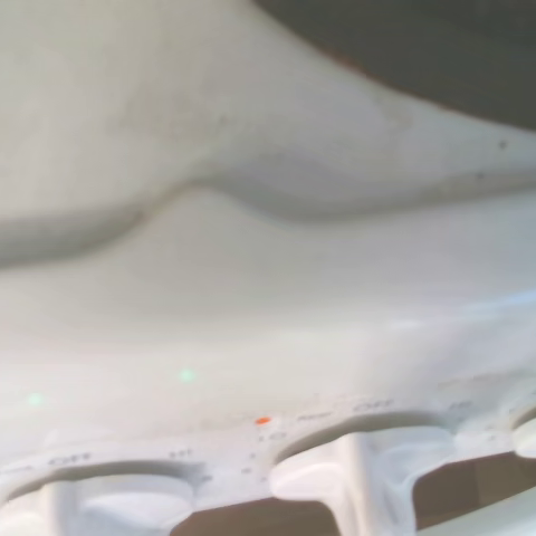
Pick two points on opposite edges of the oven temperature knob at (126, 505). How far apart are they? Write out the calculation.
Real span ≈ 4.6 cm
Opposite edges: (5, 505), (192, 505)
Span in pixels = 192 - 5 = 187 px
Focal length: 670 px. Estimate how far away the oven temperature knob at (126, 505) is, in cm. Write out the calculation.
Distance from the camera = focal length × real span / span in pixels = 670 × 4.6 / 187 = 16.5 cm
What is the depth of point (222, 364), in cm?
12.7
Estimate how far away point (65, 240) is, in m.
0.131
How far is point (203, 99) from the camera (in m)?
0.136
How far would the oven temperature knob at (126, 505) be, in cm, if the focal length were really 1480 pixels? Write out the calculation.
Distance from the camera = focal length × real span / span in pixels = 1480 × 4.6 / 187 = 36.4 cm
